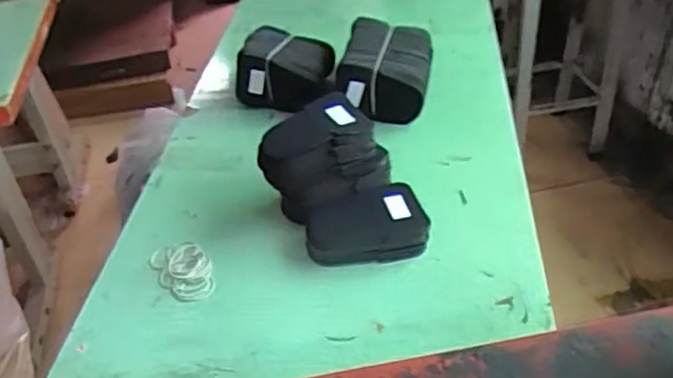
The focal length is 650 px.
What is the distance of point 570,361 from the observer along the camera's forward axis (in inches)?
21.67

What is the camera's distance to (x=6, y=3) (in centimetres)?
137.7

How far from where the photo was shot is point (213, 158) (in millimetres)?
943

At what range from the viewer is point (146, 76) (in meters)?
2.230

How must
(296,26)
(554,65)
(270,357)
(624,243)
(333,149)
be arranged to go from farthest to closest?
(554,65)
(624,243)
(296,26)
(333,149)
(270,357)

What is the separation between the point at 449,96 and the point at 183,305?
54.1cm

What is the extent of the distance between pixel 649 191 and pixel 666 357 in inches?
56.50

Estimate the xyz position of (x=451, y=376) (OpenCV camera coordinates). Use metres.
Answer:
(0.098, 0.160, 0.551)

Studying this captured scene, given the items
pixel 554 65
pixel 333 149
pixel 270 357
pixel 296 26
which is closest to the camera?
pixel 270 357

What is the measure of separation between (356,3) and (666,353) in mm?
892

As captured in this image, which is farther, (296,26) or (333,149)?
(296,26)

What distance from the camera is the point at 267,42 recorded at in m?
1.041

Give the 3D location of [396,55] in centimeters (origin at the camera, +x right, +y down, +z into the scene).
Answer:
(9.1, -20.2, 98.3)

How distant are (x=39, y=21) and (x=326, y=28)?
60.0cm

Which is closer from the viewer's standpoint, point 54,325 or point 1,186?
point 1,186

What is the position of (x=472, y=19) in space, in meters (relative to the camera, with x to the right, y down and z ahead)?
(0.262, -0.329, 1.258)

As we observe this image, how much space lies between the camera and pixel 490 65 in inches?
44.21

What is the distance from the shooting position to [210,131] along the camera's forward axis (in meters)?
0.991

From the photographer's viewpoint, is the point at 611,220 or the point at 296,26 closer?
the point at 296,26

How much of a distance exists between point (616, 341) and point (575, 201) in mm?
1428

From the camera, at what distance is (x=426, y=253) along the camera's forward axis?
0.761 metres

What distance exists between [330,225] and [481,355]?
27.1cm

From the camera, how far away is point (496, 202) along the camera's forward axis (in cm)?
83.6
